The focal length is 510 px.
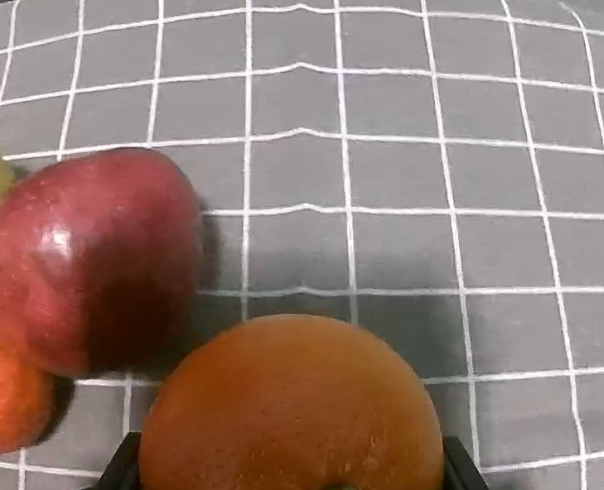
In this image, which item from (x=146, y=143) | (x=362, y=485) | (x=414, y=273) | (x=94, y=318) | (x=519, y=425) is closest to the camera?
(x=362, y=485)

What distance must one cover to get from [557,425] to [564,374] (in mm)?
19

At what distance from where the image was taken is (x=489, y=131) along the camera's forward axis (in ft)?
0.674

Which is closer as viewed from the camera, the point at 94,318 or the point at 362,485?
the point at 362,485

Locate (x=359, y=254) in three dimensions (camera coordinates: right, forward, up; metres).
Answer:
(0.021, 0.186, -0.003)

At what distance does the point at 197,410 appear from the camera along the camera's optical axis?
8.9 cm

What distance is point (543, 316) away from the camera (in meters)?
0.176

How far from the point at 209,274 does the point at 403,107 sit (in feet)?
0.346

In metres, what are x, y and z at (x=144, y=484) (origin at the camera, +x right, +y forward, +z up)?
(-0.031, 0.090, -0.047)

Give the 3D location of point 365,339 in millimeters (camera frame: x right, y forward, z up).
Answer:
(13, 104, -19)

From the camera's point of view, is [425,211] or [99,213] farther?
[425,211]

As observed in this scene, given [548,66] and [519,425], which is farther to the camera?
[548,66]

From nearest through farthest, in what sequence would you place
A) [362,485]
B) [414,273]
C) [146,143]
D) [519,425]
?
1. [362,485]
2. [519,425]
3. [414,273]
4. [146,143]

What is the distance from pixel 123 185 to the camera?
127 mm

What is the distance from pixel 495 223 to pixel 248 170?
0.324 feet

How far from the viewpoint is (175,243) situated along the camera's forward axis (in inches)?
5.28

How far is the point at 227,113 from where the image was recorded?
20.7 centimetres

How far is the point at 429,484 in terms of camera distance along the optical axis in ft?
0.294

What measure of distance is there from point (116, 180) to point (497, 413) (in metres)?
0.142

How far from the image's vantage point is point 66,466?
15.0cm

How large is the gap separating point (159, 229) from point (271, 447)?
6.9cm

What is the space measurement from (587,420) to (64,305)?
0.571 feet

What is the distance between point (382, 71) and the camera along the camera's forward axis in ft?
0.693
